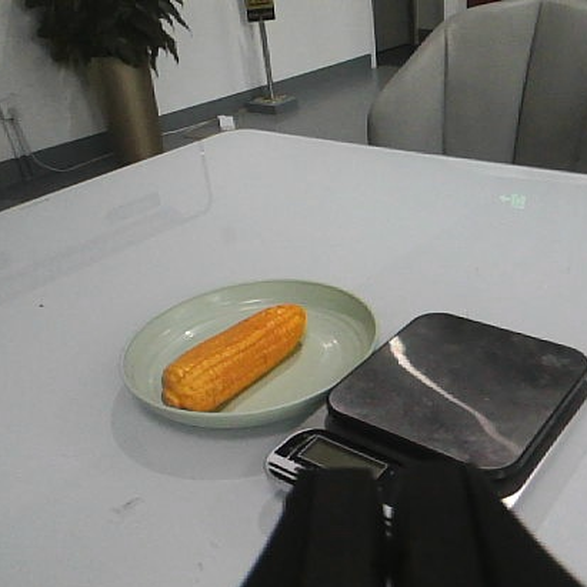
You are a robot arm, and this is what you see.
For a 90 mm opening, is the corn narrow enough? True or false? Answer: true
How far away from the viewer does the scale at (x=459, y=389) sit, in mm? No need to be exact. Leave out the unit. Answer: 454
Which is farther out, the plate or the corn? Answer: plate
